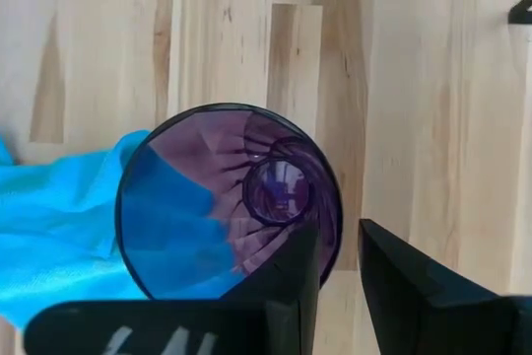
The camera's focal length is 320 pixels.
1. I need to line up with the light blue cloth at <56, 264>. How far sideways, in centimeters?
Left by 21.8 cm.
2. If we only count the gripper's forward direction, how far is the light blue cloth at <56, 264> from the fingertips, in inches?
4.6 in.
